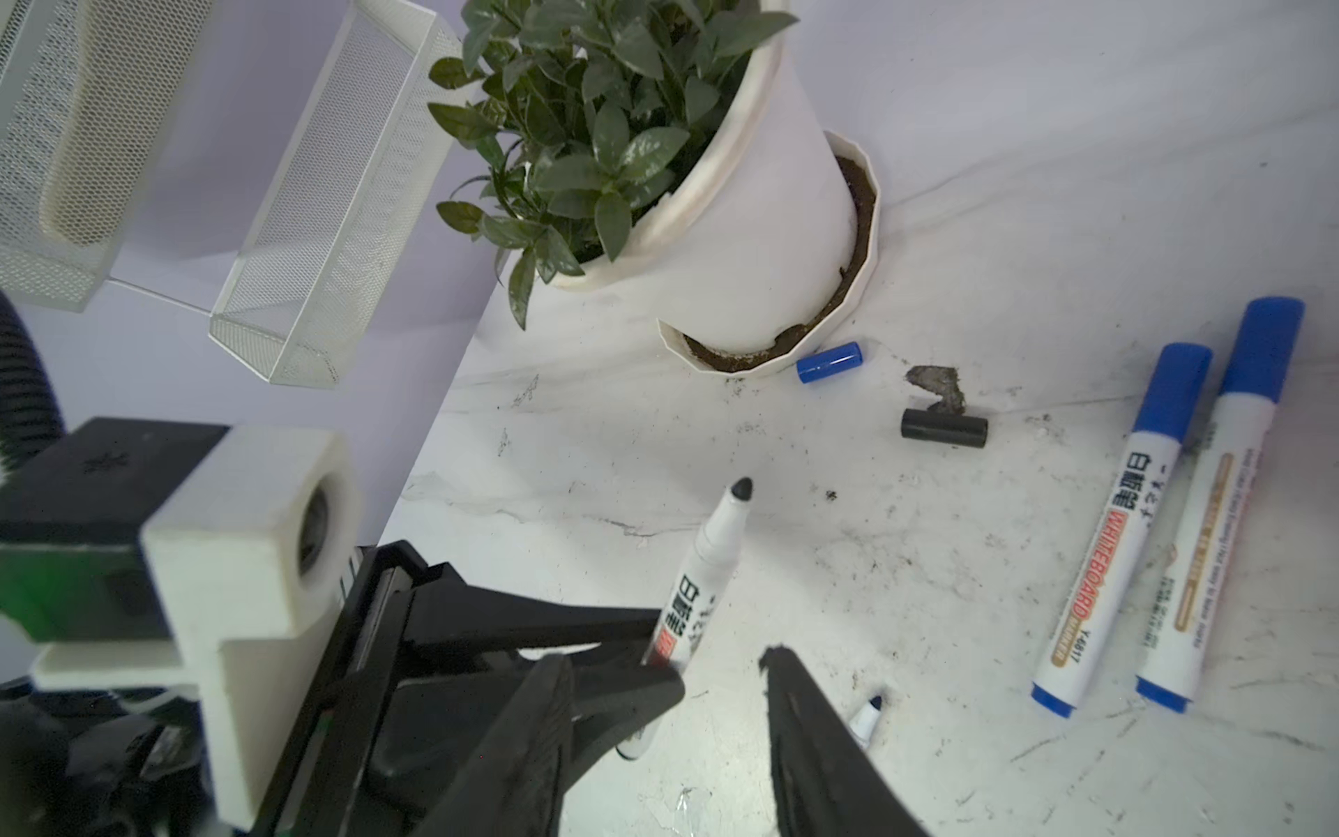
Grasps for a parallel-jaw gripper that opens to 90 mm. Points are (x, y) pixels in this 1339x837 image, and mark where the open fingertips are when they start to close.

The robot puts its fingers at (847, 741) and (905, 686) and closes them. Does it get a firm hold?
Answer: Yes

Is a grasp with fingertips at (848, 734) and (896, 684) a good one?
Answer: Yes

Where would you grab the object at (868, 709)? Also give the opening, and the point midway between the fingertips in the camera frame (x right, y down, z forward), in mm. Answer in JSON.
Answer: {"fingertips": [[858, 790], [888, 638]], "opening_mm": 63, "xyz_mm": [97, 131, 214]}

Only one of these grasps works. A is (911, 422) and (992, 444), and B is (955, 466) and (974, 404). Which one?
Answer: B

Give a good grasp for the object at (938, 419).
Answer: [[937, 469], [953, 393]]

